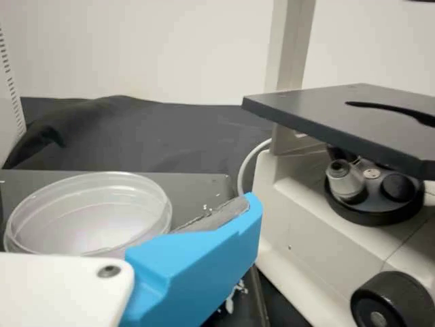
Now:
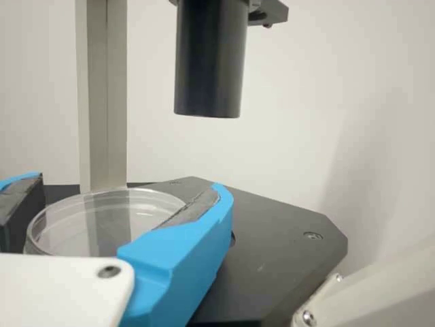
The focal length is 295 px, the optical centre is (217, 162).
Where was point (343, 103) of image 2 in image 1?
out of view
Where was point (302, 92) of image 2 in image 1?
out of view
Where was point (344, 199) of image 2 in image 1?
out of view
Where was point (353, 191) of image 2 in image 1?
out of view
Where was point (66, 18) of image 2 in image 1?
out of view
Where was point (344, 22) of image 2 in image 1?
out of view
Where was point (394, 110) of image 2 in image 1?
out of view
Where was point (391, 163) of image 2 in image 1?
out of view
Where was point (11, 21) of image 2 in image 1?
out of view
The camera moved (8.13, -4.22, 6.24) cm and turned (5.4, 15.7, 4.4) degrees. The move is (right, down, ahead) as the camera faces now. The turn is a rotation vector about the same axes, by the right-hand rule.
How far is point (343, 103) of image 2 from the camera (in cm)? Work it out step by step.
In image 1: out of view, so can't triangulate
Depth by eye ≈ 54.1 cm
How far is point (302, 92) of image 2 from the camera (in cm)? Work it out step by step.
In image 1: out of view, so can't triangulate
Depth by eye ≈ 54.8 cm
